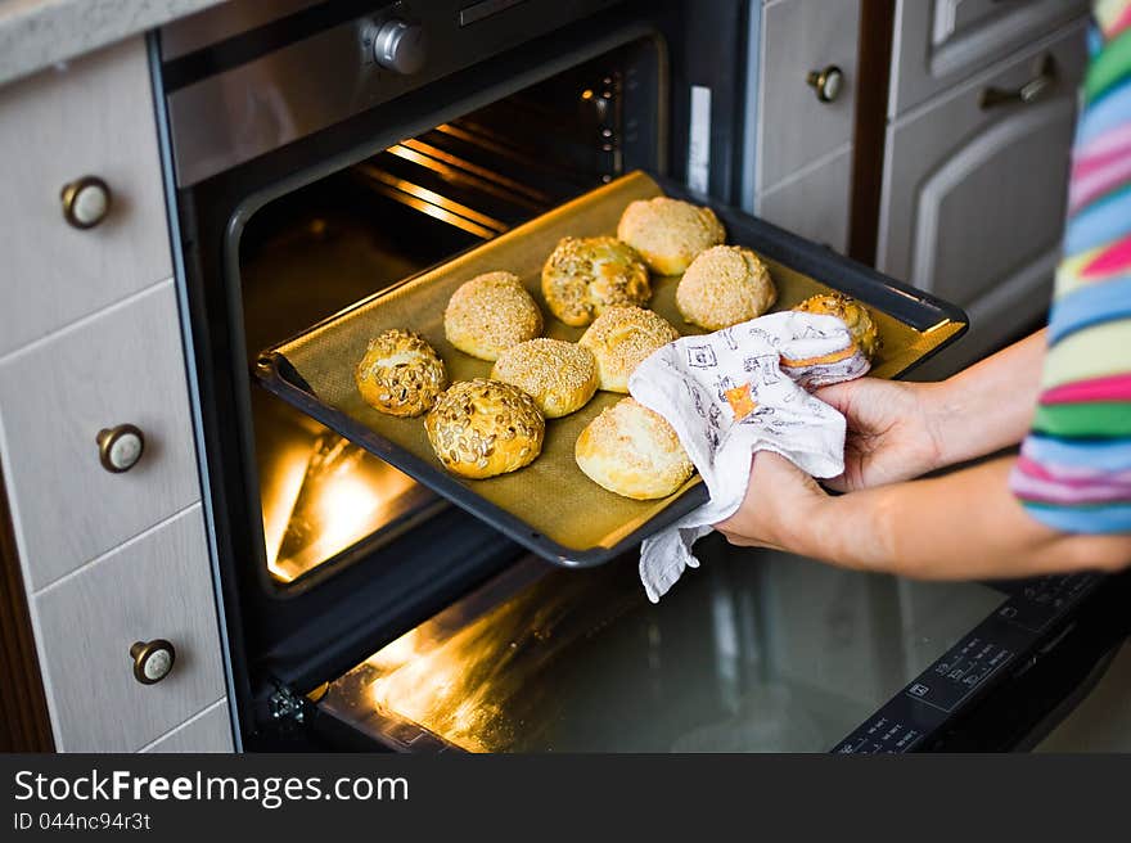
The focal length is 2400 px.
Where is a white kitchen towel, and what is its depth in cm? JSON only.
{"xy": [744, 414], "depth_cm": 162.5}
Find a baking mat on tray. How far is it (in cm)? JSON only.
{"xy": [554, 476], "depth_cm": 165.1}
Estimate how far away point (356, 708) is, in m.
1.745
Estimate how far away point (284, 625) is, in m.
1.781
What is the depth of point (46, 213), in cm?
147.7
